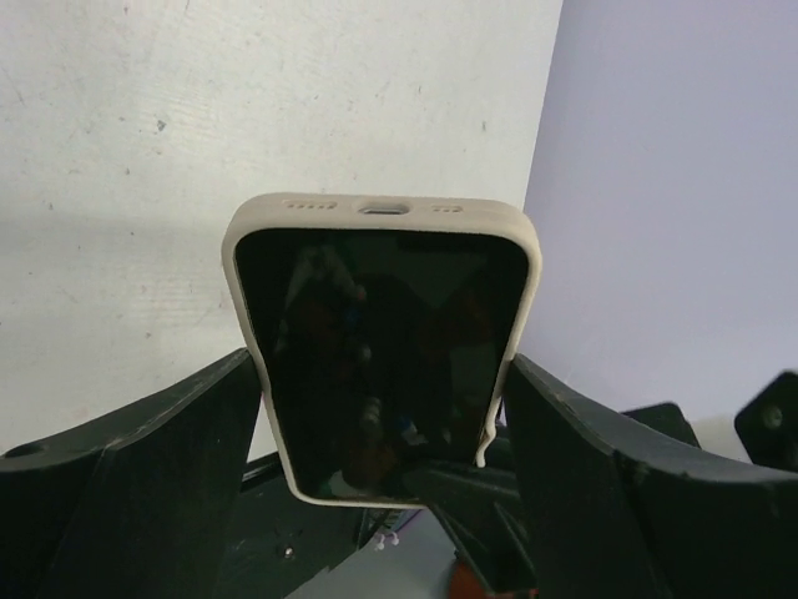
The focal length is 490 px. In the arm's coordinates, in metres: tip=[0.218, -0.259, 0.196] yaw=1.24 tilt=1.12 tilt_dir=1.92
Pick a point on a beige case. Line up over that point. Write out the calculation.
Beige case: at (380, 210)
Where the gripper would land: (380, 361)
Gap right in the picture ≈ -0.020 m
Gap up in the picture ≈ 0.048 m
Picture right, in the arm's axes = (cos(yaw), sin(yaw)) = (cos(1.24), sin(1.24)) = (0.325, 0.946)
Picture up, in the arm's axes = (-sin(yaw), cos(yaw)) = (-0.946, 0.325)
Move = gap right × picture right + gap up × picture up = -0.020 × (0.325, 0.946) + 0.048 × (-0.946, 0.325) = (-0.052, -0.003) m
Target = tip + move = (0.218, -0.259) + (-0.052, -0.003) = (0.166, -0.262) m
Length of the move = √((-0.052)² + (-0.003)²) = 0.052 m
Lined up before moving (within 0.02 m)? 0.052 ≥ 0.02, so no
